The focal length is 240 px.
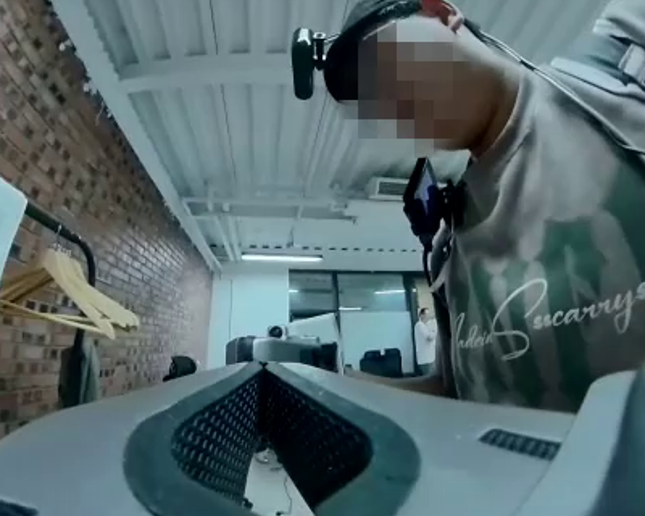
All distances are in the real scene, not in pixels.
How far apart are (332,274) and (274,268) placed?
1.256m

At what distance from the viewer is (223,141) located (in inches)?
73.02

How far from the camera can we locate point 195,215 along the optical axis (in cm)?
243.5

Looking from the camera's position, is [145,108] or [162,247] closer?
[145,108]

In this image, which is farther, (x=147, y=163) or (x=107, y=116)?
(x=147, y=163)

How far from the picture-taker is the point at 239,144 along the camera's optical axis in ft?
6.325

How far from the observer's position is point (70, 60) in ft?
1.615

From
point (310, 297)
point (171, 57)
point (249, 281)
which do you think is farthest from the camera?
point (310, 297)

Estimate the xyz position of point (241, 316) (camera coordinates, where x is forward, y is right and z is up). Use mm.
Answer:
(3716, -1283, -972)

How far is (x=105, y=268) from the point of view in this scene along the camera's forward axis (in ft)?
3.322

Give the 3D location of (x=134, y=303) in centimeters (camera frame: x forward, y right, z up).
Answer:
(136.2, -129.1, -34.7)

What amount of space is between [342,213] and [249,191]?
111.9 cm

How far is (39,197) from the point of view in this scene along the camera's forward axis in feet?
1.688

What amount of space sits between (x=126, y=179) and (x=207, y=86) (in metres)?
0.865

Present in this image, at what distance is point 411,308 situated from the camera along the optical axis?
5169 millimetres

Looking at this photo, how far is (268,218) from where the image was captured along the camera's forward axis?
2880 mm

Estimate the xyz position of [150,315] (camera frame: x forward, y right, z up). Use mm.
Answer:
(1621, -1359, -491)

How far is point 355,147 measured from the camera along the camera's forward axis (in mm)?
2158

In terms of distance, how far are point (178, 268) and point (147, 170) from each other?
3.803 ft

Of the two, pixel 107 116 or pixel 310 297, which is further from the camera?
pixel 310 297

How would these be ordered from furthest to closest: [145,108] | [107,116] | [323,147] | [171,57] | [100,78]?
1. [323,147]
2. [145,108]
3. [171,57]
4. [107,116]
5. [100,78]

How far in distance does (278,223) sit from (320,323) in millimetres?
3101

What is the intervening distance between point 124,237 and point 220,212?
1309 mm
